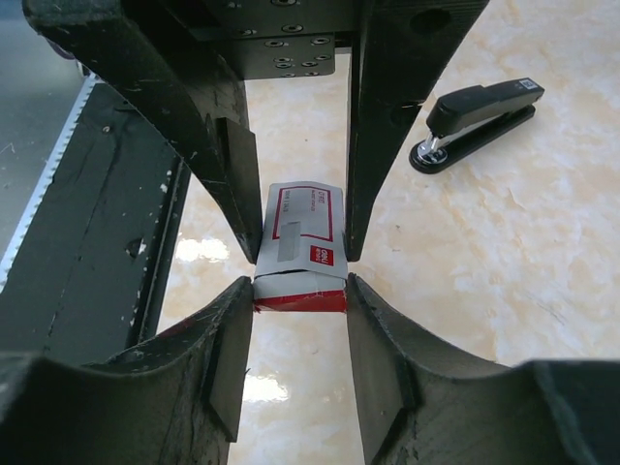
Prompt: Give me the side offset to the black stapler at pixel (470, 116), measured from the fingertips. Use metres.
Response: 0.142 m to the right

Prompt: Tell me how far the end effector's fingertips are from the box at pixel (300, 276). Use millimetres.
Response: 4 mm

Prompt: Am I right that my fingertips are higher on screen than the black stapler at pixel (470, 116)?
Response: no

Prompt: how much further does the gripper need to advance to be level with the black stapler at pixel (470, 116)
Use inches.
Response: 8.1 in

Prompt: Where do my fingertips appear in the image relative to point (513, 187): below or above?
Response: below

